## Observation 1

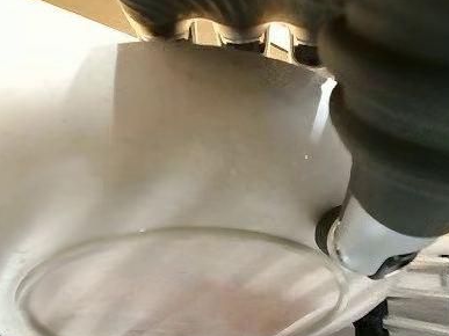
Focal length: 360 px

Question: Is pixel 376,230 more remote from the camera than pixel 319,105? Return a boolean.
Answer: False

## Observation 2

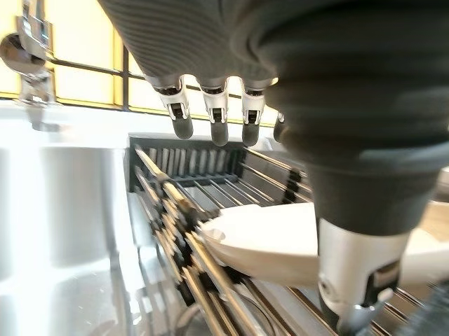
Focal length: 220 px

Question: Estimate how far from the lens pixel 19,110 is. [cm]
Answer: Around 31.1 centimeters

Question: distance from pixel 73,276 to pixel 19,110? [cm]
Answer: Around 28.9 centimeters

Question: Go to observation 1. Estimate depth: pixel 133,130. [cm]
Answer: Around 10.9 centimeters

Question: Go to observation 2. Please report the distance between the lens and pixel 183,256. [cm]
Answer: Around 18.6 centimeters

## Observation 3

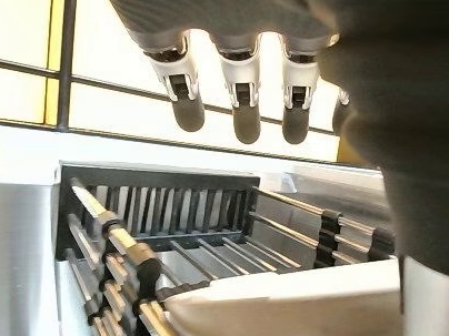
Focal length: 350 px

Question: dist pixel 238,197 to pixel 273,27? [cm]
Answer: Around 40.8 centimeters

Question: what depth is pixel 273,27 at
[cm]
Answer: Around 9.1 centimeters

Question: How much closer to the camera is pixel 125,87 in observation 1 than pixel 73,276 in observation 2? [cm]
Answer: 29.0 centimeters

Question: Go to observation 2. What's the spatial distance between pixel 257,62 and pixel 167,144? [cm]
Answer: Around 35.4 centimeters

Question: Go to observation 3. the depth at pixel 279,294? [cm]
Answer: Around 11.0 centimeters

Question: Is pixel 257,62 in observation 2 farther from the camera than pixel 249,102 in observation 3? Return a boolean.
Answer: False

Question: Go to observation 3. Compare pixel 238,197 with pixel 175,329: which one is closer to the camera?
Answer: Pixel 175,329

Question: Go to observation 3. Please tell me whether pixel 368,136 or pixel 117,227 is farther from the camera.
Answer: Pixel 117,227

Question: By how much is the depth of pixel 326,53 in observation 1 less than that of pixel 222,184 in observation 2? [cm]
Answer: 41.7 centimeters

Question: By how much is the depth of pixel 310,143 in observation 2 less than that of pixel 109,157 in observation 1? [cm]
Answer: 5.2 centimeters

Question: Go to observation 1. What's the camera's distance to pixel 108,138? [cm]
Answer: Around 10.9 centimeters

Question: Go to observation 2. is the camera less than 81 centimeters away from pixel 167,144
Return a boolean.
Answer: True

